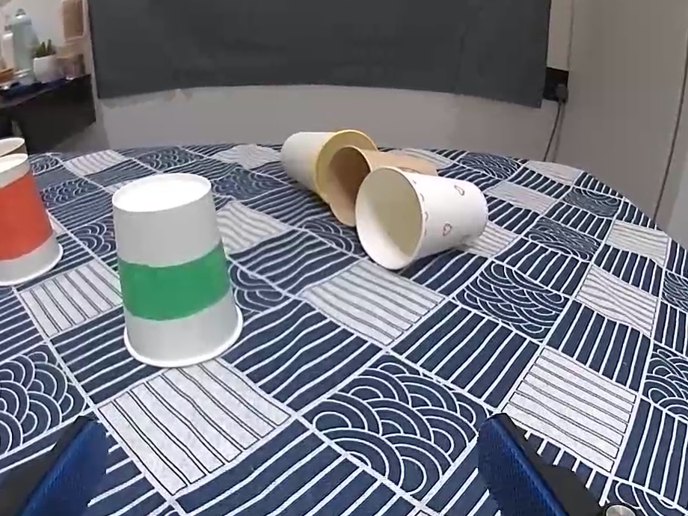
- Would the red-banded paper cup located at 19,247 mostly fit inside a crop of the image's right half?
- No
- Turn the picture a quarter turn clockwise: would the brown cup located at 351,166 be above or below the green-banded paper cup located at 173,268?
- Below
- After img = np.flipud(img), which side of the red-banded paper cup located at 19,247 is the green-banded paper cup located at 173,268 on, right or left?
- Right
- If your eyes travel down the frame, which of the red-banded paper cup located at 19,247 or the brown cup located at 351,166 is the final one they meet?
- The red-banded paper cup
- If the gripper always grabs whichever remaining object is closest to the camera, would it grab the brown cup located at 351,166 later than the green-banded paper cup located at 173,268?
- Yes
